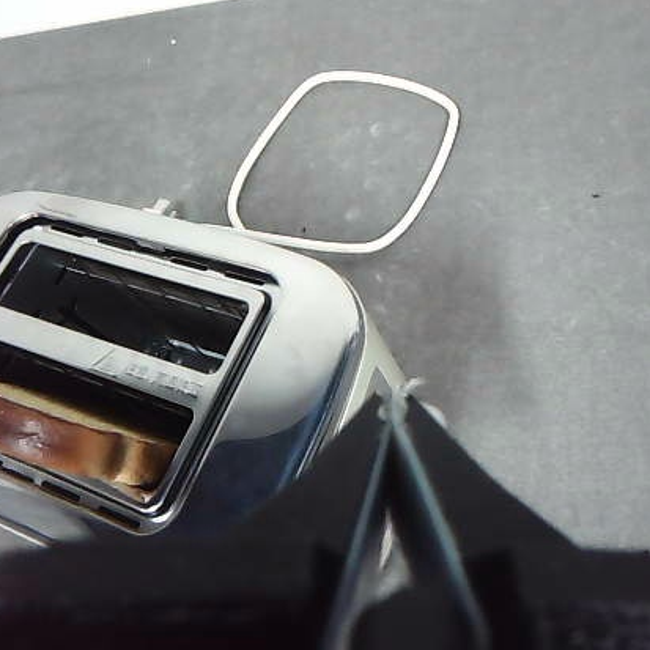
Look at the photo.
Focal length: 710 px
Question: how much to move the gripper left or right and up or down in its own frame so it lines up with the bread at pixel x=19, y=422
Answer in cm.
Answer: It's 14.9 cm left and 8.4 cm down in the gripper's frame.

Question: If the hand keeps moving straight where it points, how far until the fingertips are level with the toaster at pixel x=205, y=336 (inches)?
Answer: 8.4 in or so.

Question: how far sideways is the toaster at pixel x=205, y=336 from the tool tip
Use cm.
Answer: 10.1 cm left, roughly.

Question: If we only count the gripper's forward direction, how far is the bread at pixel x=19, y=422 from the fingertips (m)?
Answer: 0.123 m forward.

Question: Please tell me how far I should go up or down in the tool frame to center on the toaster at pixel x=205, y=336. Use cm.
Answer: You'd move 9.1 cm down.

